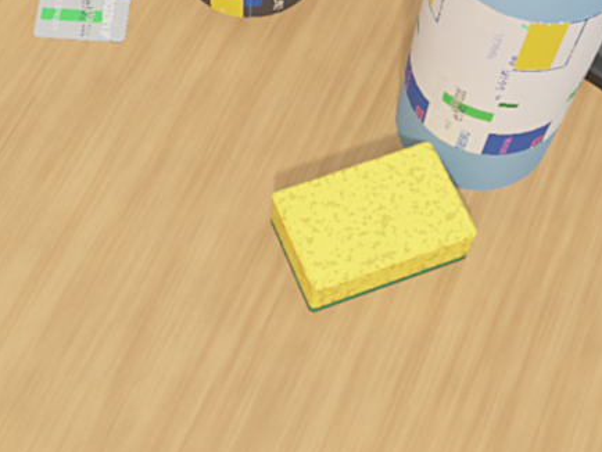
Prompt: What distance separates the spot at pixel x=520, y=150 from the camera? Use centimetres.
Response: Approximately 59.6 cm

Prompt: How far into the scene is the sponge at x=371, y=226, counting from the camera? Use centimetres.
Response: Approximately 58.2 cm

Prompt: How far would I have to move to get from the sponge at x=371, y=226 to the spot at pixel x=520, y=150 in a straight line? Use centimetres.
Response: Approximately 8.9 cm

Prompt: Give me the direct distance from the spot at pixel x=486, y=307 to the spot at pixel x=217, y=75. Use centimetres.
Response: Approximately 20.2 cm

